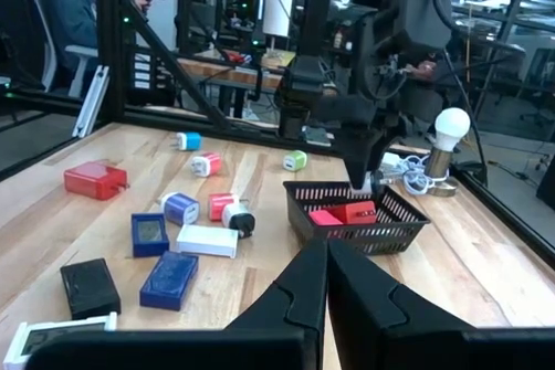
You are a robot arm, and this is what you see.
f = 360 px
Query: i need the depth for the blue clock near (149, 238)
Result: 37.1 centimeters
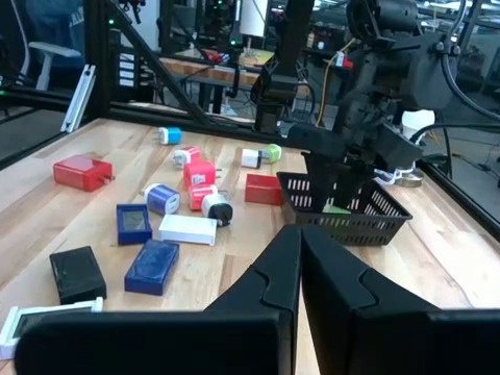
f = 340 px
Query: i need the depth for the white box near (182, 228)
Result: 38.1 centimeters
